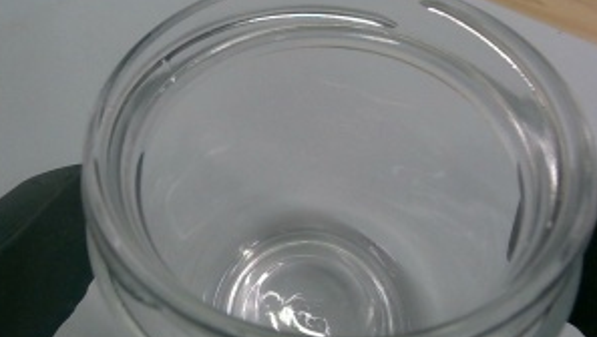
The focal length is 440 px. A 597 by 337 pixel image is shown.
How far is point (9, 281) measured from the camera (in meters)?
0.062

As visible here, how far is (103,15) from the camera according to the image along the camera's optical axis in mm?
255

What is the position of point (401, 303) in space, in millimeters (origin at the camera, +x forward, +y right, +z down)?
(159, 36, 48)

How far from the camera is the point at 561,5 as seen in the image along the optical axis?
285mm

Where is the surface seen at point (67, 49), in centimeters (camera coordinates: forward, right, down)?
(23.5, -13.1, -6.8)

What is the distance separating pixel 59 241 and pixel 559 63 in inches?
9.80

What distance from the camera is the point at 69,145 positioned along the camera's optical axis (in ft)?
0.638

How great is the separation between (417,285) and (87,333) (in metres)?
0.118

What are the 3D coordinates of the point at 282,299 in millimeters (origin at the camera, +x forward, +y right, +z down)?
(162, -6, 48)

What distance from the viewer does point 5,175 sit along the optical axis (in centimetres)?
18.4

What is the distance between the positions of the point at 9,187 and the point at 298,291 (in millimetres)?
132

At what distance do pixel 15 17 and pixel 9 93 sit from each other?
0.229 feet

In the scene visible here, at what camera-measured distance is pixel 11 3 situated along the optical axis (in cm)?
26.0

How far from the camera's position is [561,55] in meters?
0.239

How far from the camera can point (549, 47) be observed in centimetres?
24.3

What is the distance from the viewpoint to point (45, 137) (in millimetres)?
197

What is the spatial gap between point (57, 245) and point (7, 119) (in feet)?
0.556
